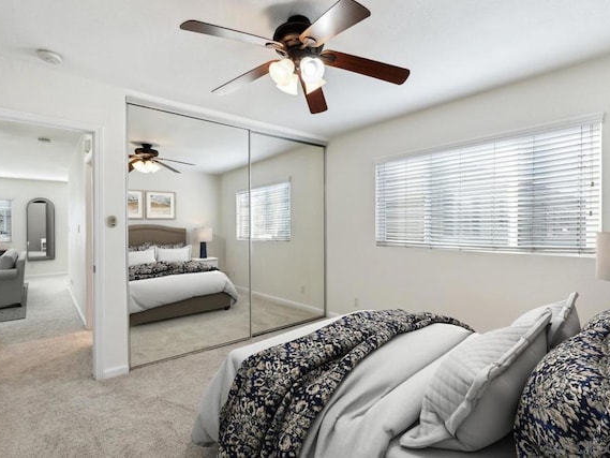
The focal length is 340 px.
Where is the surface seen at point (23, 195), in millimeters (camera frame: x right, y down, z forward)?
(-6683, -790, 8108)

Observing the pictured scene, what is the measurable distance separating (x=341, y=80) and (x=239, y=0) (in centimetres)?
117

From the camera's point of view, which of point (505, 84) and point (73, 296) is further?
point (73, 296)

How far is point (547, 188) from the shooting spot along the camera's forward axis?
2650mm

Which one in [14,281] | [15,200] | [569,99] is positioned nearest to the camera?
[569,99]

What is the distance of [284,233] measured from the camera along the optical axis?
162 inches

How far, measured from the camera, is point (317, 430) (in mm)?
1270

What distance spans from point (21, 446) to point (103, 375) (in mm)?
826

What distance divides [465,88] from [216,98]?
225cm

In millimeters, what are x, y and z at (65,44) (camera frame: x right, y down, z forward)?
(-1575, -1217, 2247)

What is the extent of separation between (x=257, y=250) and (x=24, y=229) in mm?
7429

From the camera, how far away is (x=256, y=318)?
3.93m

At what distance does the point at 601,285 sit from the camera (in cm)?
241

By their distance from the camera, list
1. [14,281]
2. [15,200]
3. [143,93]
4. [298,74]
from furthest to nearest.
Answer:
[15,200]
[14,281]
[143,93]
[298,74]

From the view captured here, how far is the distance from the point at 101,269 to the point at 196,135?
5.05ft

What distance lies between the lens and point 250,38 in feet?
5.79

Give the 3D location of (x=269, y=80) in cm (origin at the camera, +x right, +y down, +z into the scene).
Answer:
(-29, -123, 278)

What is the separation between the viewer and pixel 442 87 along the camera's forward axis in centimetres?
289

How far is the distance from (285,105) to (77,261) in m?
3.92

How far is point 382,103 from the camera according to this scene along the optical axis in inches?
129

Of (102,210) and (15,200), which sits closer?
(102,210)

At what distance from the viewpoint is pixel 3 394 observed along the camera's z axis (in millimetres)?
2583
